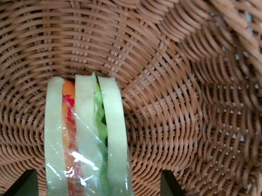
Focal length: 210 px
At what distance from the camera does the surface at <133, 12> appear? From where the picture was taken, the surface at <133, 12> is about 5.6 inches away.
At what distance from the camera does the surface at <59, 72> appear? From where the picture was taken, the surface at <59, 72> is about 6.1 inches away.
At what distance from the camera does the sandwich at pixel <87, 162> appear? From where the picture was taken, the sandwich at pixel <87, 162> is about 4.7 inches away.
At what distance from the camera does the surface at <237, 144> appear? From where the picture was taken, the surface at <237, 144> is about 6.1 inches away.
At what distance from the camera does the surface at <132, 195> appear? From where the picture was taken, the surface at <132, 195> is about 5.1 inches away.
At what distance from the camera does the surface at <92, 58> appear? From where the picture was taken, the surface at <92, 58> is about 5.9 inches away.
